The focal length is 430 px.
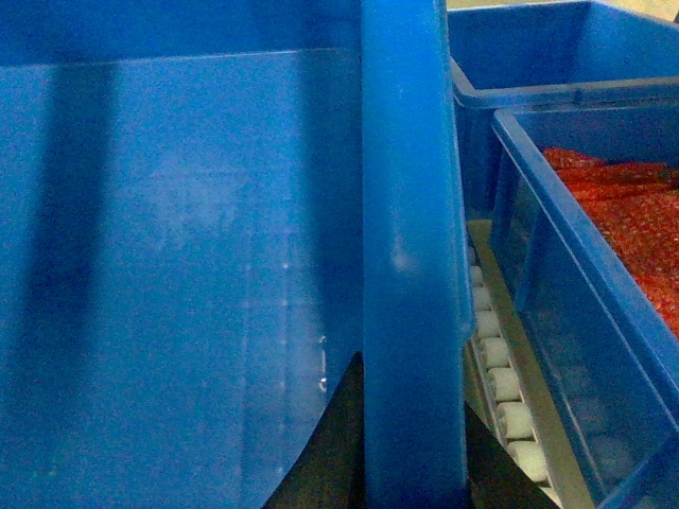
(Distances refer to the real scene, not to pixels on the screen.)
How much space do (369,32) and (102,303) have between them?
0.22 meters

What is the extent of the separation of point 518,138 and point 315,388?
297 mm

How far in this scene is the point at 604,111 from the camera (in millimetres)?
432

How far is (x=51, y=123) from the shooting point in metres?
0.27

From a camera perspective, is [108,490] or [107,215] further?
[107,215]

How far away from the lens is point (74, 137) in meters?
0.27

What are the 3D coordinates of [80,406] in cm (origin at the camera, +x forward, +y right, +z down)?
(22.2, -14.1, 7.6)

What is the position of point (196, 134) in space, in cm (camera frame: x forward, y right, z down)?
(26.8, -9.5, -8.2)

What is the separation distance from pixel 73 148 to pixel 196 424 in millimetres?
192

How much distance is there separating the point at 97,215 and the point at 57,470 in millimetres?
141

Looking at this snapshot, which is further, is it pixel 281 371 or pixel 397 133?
pixel 281 371

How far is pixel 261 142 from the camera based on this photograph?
0.26 meters

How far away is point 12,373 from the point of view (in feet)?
0.76

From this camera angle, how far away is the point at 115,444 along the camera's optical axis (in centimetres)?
21.4

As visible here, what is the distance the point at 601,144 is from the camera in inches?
17.80

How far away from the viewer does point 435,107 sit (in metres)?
0.08

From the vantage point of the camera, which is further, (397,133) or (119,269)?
(119,269)

